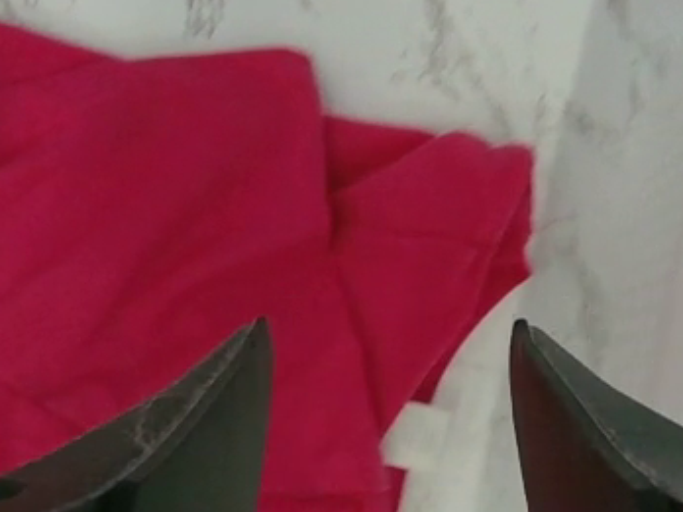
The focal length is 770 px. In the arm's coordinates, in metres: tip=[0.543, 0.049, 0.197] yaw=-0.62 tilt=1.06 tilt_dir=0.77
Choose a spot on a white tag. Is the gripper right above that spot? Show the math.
White tag: at (420, 442)
Going straight down, the gripper lands at: (268, 358)
Offset right in the image ≈ 0.064 m
Offset up in the image ≈ -0.035 m
Image right, in the arm's axes = (cos(yaw), sin(yaw)) = (cos(-0.62), sin(-0.62)) = (0.814, -0.581)
Image up, in the arm's axes = (-sin(yaw), cos(yaw)) = (0.581, 0.814)
Move = offset right × image right + offset up × image up = 0.064 × (0.814, -0.581) + (-0.035) × (0.581, 0.814) = (0.032, -0.066) m
Target = tip + move = (0.543, 0.049) + (0.032, -0.066) = (0.575, -0.017) m
Length of the move = √(0.032² + (-0.066)²) = 0.073 m
Lined up (within 0.02 m)? 0.073 ≥ 0.02, so no
